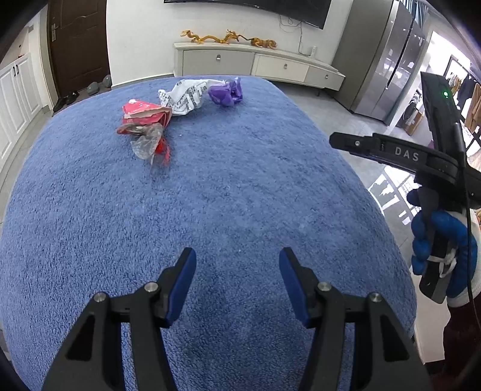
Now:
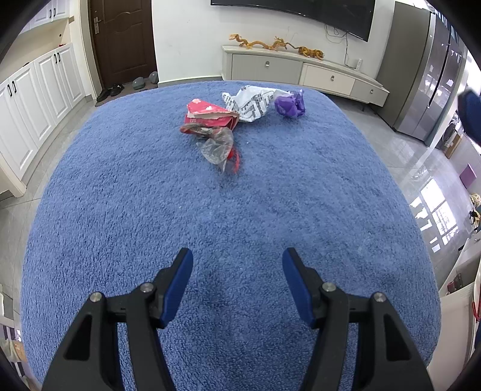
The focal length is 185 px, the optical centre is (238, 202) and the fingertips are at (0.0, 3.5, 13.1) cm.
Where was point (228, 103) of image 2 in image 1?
[163, 99]
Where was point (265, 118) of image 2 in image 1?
[200, 109]
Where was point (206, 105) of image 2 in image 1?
[140, 104]
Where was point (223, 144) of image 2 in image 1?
[152, 139]
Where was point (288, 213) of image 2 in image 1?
[218, 198]
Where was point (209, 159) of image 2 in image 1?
[139, 155]
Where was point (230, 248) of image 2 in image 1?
[162, 238]
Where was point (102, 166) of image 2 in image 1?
[53, 176]
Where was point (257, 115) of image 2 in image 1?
[191, 107]
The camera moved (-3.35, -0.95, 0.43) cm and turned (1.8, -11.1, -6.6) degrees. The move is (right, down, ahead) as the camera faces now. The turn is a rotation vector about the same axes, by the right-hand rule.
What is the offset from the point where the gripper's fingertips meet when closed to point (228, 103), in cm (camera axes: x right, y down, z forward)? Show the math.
Match in image 1: (163, 99)
Lens distortion: too large to triangulate
Depth by eye ~ 24.7 cm
Right of the camera ~ -1.4 cm
Down from the camera ~ -14.8 cm
From the fingertips = (right, down, depth) - fingertips = (-1.4, -14.8, 24.7) - (0.0, 3.5, 13.1) = (-1.4, -18.3, 11.6) cm
Between the fingers? no
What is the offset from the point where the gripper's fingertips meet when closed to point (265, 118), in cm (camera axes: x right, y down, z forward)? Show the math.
Match in image 1: (200, 109)
Lens distortion: too large to triangulate
Depth by eye ~ 27.8 cm
Right of the camera ~ 4.4 cm
Down from the camera ~ -13.8 cm
From the fingertips = (right, down, depth) - fingertips = (4.4, -13.8, 27.8) - (0.0, 3.5, 13.1) = (4.4, -17.3, 14.7) cm
Between the fingers? no
